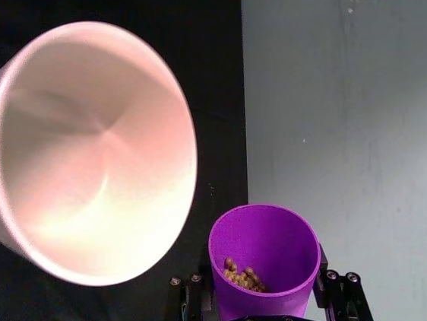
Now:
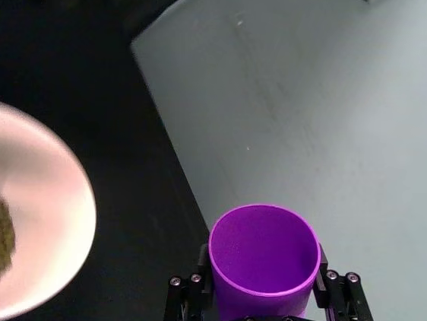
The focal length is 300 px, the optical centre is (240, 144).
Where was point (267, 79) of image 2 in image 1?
[353, 80]
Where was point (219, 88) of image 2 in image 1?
[300, 70]
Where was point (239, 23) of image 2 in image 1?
[349, 10]
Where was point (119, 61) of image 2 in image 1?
[228, 12]
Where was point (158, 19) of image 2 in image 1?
out of view
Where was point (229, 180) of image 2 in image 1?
[273, 163]
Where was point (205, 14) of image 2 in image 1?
out of view
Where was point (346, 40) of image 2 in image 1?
out of view
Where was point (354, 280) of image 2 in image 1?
on the gripper
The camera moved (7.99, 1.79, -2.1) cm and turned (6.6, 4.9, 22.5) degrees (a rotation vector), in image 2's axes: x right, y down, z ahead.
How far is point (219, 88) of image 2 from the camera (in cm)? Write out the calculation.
In image 1: (300, 70)
Lens distortion: small
Without the rotation = (300, 70) rotated by (-6.6, -4.9, -22.5) degrees = (248, 94)
Disparity in x = 248 − 219 = 29 px
Pixels from centre = 248 − 240 = 8 px
Depth = (focal length × move right − pixels from centre × move ahead) ÷ disparity = (300 × 7.99 − 8 × (-2.1)) ÷ 29 = (2397 − (-16.8)) ÷ 29 = 2413.8 ÷ 29 = 83.2 cm
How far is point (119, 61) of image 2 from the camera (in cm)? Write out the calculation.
In image 1: (228, 12)
Lens distortion: small
Without the rotation = (228, 12) rotated by (-6.6, -4.9, -22.5) degrees = (162, 68)
Disparity in x = 162 − 119 = 43 px
Pixels from centre = 162 − 240 = -78 px
Depth = (focal length × move right − pixels from centre × move ahead) ÷ disparity = (300 × 7.99 − (-78) × (-2.1)) ÷ 43 = (2397 − 163.8) ÷ 43 = 2233.2 ÷ 43 = 51.9 cm
